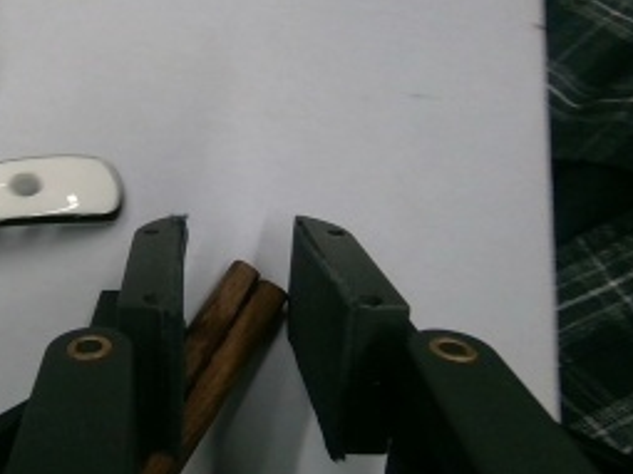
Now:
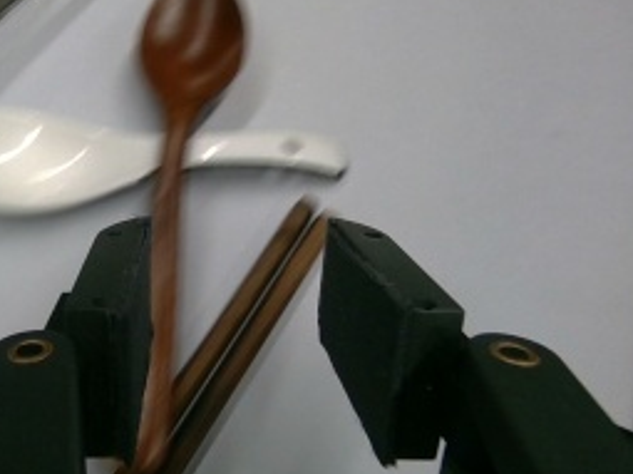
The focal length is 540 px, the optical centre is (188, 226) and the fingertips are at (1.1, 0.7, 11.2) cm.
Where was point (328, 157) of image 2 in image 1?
[90, 190]
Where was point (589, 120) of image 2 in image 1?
[460, 66]
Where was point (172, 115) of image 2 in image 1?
out of view
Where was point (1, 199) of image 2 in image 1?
out of view
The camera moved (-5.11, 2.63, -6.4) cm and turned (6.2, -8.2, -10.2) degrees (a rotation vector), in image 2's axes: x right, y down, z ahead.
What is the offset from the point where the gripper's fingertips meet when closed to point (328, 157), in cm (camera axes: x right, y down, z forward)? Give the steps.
In image 1: (90, 190)
Lens distortion: small
Corrected for the turn = (90, 190) rotated by (-6.2, 8.2, 10.2) degrees = (171, 239)
Shift in x = 171 - 328 = -157 px
Pixels from centre = 171 - 188 = -17 px
Depth = (focal length * move right - pixels from centre * move ahead) / shift = (540 * (-5.11) - (-17) * (-6.4)) / (-157) = (-2759.4 - 108.8) / (-157) = -2868.2 / (-157) = 18.3 cm
Right of the camera = (x - centre x) * depth / focal length = (328 - 188) * 18.3 / 540 = 4.7 cm
Down from the camera = (y - centre y) * depth / focal length = (157 - 226) * 18.3 / 540 = -2.3 cm
Offset = (right, down, depth) - fingertips = (4.7, -2.3, 18.3) - (1.1, 0.7, 11.2) = (3.6, -3.0, 7.1) cm
Would the fingertips close on that exact spot? no
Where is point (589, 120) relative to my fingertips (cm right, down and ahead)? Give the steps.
In image 1: (460, 66)
Lens distortion: small
Corrected for the turn = (460, 66) rotated by (-6.2, 8.2, 10.2) degrees = (579, 177)
Shift in y = 177 - 120 = 57 px
Pixels from centre = 177 - 226 = -49 px
Depth = (focal length * move down - pixels from centre * move ahead) / shift = (540 * 2.63 - (-49) * (-6.4)) / 57 = (1420.2 - 313.6) / 57 = 1106.6 / 57 = 19.4 cm
Right of the camera ≈ 14.6 cm
Down from the camera ≈ -3.9 cm
Offset = (right, down, depth) - fingertips = (14.6, -3.9, 19.4) - (1.1, 0.7, 11.2) = (13.5, -4.6, 8.2) cm
Would the fingertips close on that exact spot? no
